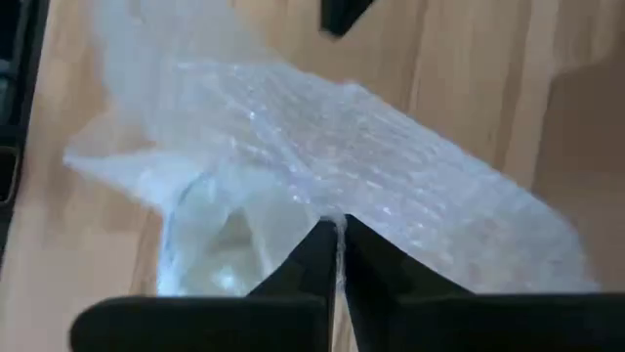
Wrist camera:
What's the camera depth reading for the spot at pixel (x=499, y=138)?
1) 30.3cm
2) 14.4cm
1) 30.3cm

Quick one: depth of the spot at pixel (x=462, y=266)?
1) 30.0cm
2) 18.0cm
1) 30.0cm

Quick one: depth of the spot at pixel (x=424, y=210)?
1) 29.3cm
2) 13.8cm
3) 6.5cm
1) 29.3cm

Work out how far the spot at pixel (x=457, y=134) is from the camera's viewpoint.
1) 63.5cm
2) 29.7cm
2) 29.7cm

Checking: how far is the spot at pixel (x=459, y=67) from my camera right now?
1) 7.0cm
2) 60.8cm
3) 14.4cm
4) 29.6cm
4) 29.6cm

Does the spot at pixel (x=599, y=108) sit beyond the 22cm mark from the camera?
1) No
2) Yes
2) Yes

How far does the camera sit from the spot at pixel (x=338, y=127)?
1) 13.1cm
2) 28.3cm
2) 28.3cm

